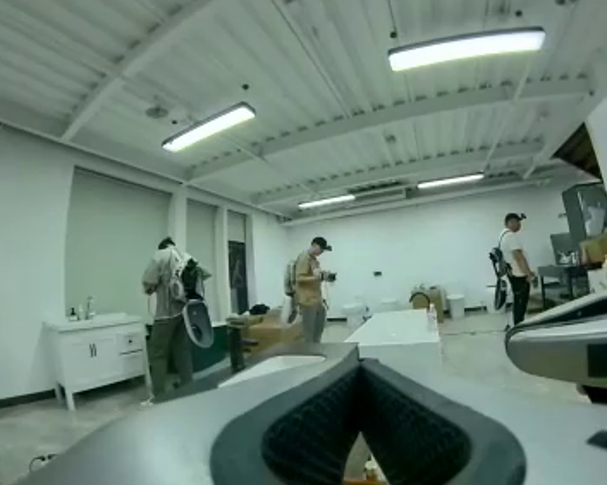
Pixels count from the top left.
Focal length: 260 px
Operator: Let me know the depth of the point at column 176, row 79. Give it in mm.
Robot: 2048 mm from the camera.
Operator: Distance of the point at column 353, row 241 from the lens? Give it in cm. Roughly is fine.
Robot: It's roughly 521 cm from the lens.
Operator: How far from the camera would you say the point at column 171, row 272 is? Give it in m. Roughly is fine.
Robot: The camera is 2.39 m from the point at column 171, row 272.
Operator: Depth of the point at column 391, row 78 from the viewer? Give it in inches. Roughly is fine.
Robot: The depth is 83 in.
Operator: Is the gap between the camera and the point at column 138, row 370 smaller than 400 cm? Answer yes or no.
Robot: yes
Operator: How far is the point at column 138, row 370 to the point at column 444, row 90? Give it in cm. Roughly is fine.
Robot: It comes to 445 cm.
